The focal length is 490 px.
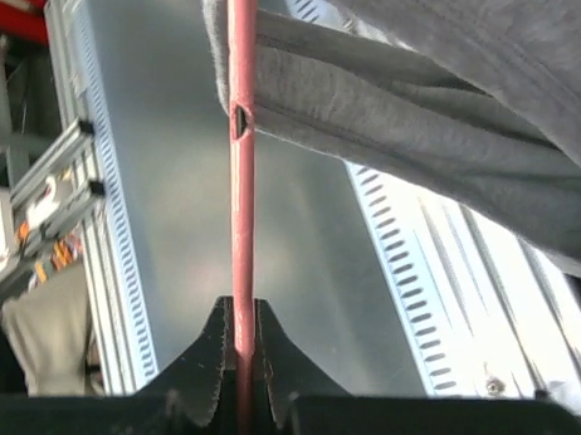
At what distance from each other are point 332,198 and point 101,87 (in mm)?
471

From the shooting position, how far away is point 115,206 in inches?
27.59

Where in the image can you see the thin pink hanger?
(240,121)

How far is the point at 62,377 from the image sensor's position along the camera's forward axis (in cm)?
91.6

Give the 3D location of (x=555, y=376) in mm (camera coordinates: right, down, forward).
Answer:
(188, 114, 359)

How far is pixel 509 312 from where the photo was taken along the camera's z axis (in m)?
0.383

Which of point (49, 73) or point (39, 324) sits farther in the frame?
point (49, 73)

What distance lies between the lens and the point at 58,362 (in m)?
0.921

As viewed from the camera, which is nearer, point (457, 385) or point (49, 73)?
point (457, 385)

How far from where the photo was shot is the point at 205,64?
0.615 meters

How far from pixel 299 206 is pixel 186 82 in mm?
253

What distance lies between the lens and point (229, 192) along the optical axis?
562 millimetres

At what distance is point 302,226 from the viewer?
50.1 centimetres

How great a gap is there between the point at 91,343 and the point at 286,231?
0.652 meters

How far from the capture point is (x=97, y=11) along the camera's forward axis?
0.786 meters

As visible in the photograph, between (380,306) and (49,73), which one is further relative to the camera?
(49,73)

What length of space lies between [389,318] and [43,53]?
2.799 metres

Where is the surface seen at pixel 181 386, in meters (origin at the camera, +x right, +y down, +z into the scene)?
(-0.018, 0.027, 0.077)
